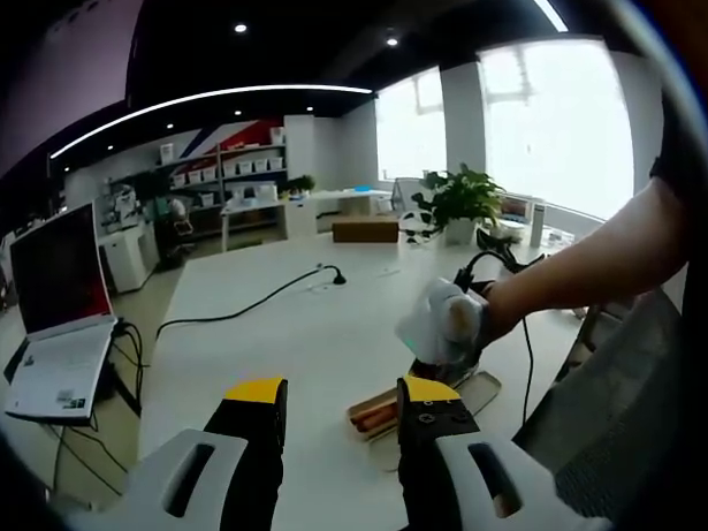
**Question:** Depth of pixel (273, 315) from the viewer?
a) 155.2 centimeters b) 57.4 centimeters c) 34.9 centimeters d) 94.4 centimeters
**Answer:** b) 57.4 centimeters

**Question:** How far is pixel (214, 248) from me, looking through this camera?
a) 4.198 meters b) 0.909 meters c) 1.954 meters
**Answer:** a) 4.198 meters

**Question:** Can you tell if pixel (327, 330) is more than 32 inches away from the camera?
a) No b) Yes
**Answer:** a) No

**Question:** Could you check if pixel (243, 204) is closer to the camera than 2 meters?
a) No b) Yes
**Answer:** a) No

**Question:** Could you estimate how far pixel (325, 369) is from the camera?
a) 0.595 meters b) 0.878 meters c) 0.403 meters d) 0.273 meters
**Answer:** c) 0.403 meters

